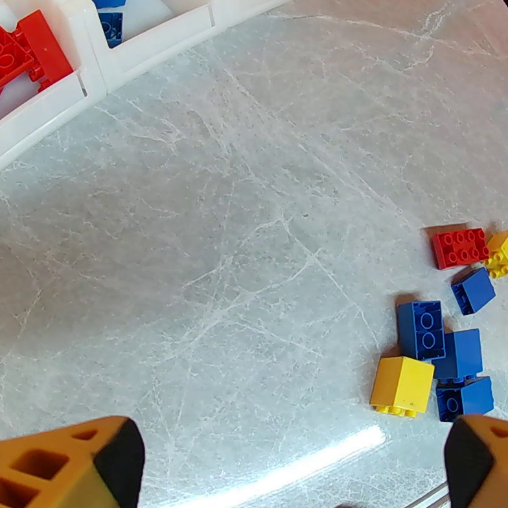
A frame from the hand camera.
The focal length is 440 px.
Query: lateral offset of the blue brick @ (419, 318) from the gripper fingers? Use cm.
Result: right 12.0 cm
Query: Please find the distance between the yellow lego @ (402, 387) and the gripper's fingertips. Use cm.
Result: 22.9 cm
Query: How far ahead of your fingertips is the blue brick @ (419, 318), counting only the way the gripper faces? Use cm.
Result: 18.8 cm
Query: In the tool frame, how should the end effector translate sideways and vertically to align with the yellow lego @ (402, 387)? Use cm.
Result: right 9.6 cm / down 15.6 cm
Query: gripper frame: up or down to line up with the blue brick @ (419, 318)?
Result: down
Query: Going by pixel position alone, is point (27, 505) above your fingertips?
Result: no
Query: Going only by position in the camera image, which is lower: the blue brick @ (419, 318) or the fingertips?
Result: the fingertips
